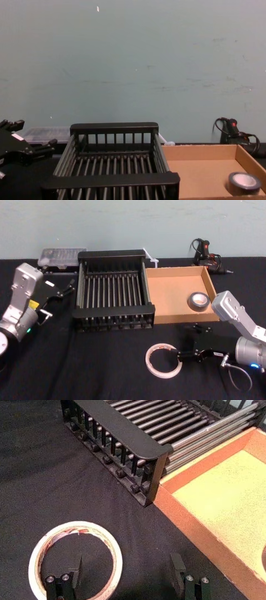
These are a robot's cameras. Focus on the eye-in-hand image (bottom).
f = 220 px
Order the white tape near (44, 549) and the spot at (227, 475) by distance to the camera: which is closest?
Pretty sure it's the white tape near (44, 549).

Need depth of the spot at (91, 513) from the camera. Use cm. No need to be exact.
26 cm, roughly.

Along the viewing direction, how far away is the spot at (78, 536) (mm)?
240 mm or so.

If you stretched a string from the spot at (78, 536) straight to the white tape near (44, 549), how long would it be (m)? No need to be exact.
Best guess: 0.04 m.

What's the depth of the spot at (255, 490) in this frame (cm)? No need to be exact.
About 31 cm.

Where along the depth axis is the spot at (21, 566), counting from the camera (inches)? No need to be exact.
Roughly 8 in from the viewpoint.

